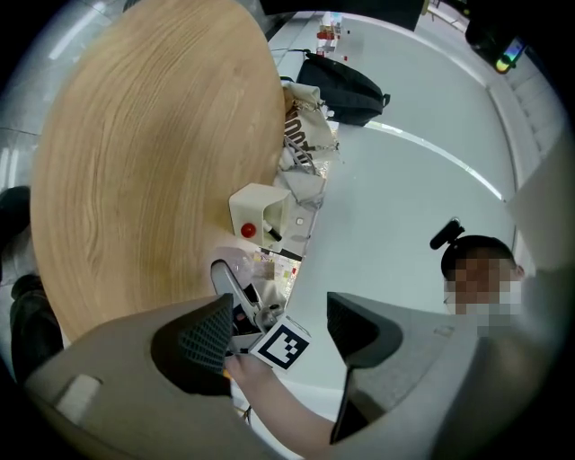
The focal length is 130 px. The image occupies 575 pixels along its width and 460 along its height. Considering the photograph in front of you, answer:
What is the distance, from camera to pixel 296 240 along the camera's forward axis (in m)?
0.600

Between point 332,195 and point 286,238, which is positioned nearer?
point 286,238

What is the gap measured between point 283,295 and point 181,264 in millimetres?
612

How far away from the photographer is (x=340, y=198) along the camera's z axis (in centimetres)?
65.7

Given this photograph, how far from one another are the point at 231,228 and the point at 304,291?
533mm

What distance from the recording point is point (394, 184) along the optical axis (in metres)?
0.598

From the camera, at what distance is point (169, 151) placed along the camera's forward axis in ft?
0.386

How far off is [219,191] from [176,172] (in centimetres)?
9.5

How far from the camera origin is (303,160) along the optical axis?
0.548 meters

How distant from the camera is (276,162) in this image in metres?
0.456

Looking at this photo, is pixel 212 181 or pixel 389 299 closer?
pixel 212 181

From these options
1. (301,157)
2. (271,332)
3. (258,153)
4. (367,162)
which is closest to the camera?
(271,332)

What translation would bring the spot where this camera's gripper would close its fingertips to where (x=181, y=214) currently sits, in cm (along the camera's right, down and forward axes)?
(-15.6, -7.4, 5.5)

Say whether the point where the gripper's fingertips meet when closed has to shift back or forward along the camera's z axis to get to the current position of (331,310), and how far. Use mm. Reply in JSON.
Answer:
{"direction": "back", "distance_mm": 29}

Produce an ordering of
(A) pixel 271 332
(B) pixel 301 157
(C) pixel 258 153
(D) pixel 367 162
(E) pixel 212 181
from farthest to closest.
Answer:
(D) pixel 367 162
(B) pixel 301 157
(C) pixel 258 153
(E) pixel 212 181
(A) pixel 271 332

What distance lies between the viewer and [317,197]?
0.491m

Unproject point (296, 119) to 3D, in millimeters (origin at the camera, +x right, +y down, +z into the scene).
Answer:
(38, -411, 427)

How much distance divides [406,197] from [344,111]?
55.5 cm

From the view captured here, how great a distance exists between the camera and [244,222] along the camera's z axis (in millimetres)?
282

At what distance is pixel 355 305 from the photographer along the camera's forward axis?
0.206ft

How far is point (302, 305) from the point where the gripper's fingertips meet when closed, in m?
0.661

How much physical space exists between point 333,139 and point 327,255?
526 mm

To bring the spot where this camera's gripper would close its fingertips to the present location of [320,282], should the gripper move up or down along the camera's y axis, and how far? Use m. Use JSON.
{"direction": "down", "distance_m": 0.223}

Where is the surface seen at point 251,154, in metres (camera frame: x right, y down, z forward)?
(-0.082, -0.175, 0.290)

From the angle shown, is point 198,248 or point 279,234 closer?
point 198,248

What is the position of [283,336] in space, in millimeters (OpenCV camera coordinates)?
(-3, 133, 141)

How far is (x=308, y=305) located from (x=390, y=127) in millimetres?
1164
